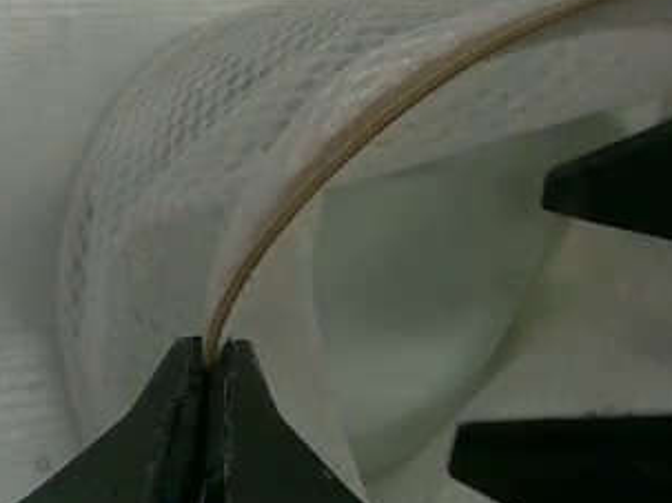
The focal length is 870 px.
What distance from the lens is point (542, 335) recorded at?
248 mm

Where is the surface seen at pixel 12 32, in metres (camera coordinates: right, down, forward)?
(-0.083, -0.056, 0.212)

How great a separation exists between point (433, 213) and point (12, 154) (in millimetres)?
115

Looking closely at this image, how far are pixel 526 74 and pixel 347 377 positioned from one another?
0.377ft

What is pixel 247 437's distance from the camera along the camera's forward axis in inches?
3.83

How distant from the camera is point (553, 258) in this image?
24.1 centimetres

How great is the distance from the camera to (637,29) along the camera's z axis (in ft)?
0.57

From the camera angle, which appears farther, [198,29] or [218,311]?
[198,29]

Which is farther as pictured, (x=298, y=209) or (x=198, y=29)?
(x=198, y=29)

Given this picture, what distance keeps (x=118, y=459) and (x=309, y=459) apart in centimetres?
2.0

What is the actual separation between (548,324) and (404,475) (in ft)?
0.20

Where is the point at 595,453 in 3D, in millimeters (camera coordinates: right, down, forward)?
(40, 31, 140)

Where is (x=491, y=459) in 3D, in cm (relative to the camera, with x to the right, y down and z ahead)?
(2.7, 3.6, 15.6)

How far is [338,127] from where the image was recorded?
149mm

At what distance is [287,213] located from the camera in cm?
14.2

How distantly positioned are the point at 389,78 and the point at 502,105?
0.091 ft

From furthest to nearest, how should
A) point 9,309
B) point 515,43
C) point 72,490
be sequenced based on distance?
point 9,309 > point 515,43 > point 72,490

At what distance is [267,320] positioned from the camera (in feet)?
0.49

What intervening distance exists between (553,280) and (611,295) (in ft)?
0.05

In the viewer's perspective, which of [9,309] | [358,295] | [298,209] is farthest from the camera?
[358,295]

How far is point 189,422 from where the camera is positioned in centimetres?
10.3

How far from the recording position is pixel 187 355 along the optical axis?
0.13 meters
